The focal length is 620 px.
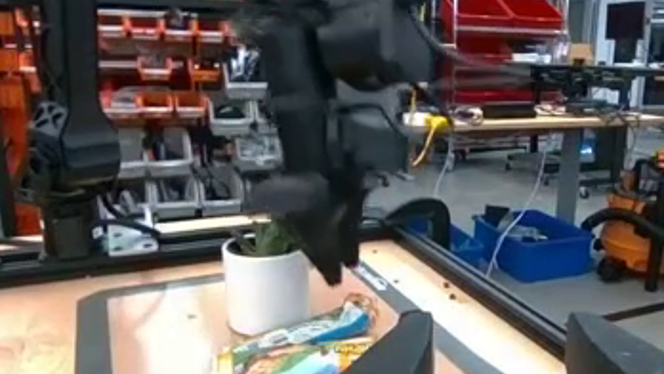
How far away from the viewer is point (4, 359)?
1.743 feet

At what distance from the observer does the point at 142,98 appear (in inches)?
89.14

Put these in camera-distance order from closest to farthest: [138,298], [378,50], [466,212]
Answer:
[378,50] → [138,298] → [466,212]

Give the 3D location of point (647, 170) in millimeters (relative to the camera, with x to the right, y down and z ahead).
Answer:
(1453, -83, 2673)

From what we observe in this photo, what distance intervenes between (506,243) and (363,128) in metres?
2.551

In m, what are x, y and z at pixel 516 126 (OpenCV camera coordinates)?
(0.823, -0.271, 2.701)

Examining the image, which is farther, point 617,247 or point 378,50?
point 617,247

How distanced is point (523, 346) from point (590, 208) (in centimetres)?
329.6

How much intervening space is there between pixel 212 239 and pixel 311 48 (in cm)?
34.9

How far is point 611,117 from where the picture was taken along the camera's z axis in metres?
2.883

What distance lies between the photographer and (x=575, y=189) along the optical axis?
124.75 inches

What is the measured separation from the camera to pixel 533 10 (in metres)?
4.865

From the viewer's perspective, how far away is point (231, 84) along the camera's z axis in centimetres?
226.3

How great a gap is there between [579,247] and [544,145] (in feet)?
5.408

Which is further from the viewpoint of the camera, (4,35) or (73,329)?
(4,35)

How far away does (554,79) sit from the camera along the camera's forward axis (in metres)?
3.761

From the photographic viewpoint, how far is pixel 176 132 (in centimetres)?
230.2

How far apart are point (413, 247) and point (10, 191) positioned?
88.40 inches

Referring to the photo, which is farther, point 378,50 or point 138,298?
point 138,298

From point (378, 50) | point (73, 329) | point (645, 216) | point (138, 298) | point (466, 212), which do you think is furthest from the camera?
point (466, 212)

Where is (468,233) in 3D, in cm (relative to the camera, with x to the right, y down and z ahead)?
(70.9, 24.1, 314.6)

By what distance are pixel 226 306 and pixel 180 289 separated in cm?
7.2

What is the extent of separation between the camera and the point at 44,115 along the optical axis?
67.0 centimetres
